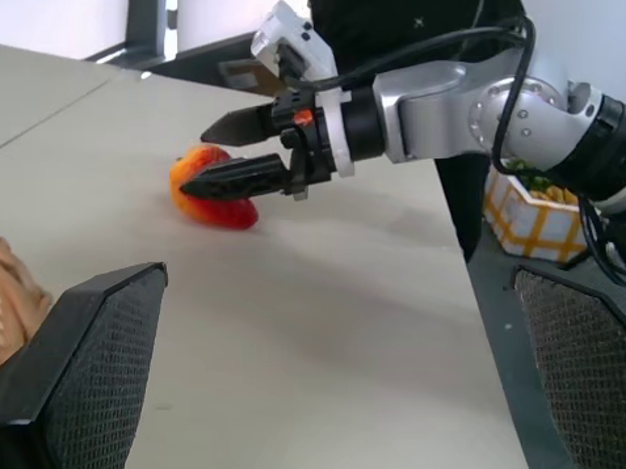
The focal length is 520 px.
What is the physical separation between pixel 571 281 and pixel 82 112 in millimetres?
529

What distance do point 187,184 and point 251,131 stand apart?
0.202ft

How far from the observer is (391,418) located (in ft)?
0.840

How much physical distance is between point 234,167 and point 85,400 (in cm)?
28.4

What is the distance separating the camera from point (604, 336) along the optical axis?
7.5 centimetres

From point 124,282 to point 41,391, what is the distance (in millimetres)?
26

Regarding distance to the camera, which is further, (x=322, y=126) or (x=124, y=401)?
(x=322, y=126)

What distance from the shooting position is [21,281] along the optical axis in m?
0.154

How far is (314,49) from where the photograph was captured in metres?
0.333

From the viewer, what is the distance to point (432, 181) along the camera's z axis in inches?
21.37

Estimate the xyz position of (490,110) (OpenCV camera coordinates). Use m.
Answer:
(0.100, -0.070, 0.296)

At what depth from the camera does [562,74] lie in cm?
30.2

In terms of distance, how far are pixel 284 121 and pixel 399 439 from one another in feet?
0.658

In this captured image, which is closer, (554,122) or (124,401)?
(124,401)

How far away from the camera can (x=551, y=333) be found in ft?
0.294

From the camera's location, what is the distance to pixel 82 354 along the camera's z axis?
0.213 ft

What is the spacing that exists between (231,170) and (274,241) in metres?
0.063

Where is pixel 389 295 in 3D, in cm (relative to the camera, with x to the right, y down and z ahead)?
(5.0, 4.0, 34.4)

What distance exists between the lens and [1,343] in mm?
171

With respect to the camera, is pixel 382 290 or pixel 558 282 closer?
pixel 558 282

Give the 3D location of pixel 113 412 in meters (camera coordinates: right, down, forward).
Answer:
(-0.029, 0.026, 0.074)
